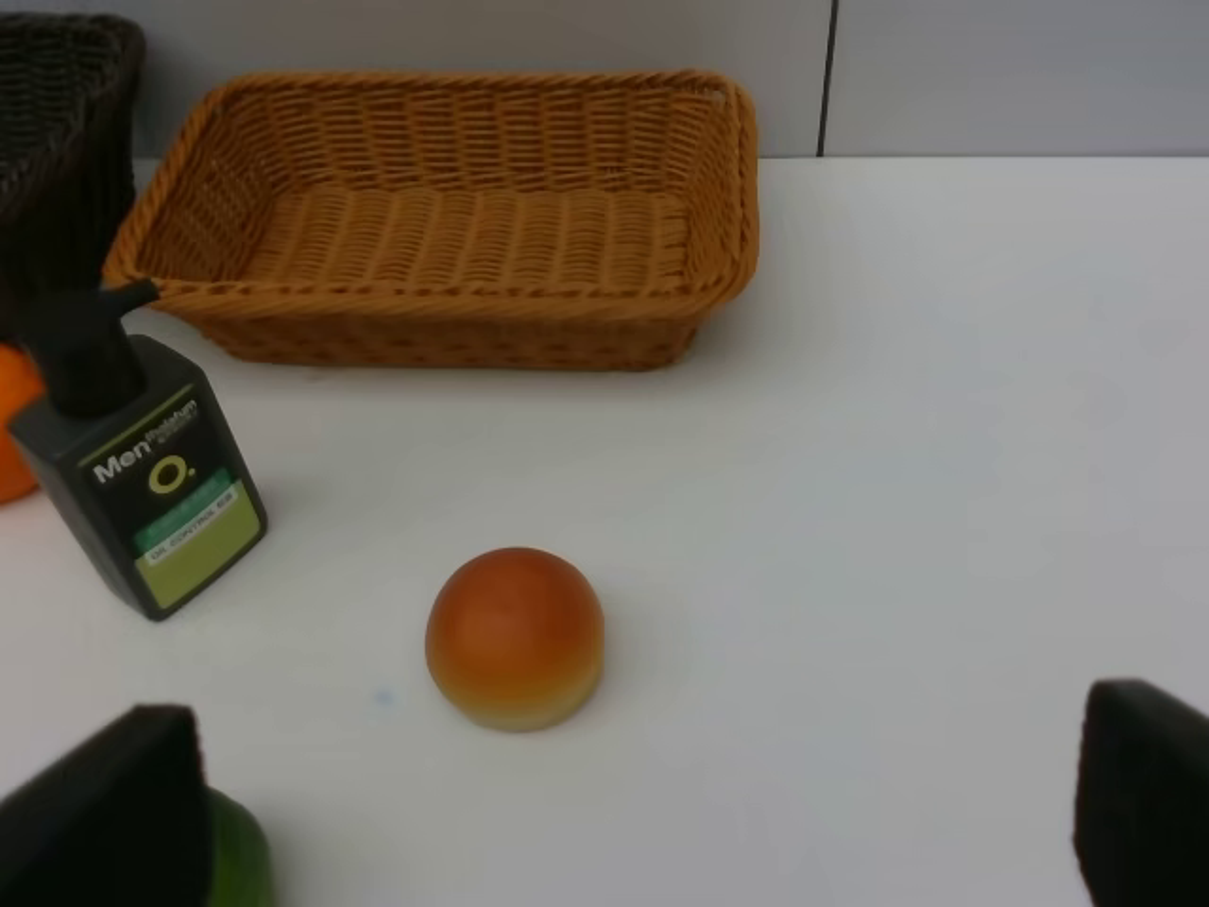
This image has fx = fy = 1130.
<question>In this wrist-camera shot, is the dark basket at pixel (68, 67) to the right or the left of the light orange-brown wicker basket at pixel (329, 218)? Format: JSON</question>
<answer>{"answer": "left"}</answer>
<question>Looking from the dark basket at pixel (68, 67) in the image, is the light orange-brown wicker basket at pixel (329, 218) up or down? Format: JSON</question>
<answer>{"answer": "down"}</answer>
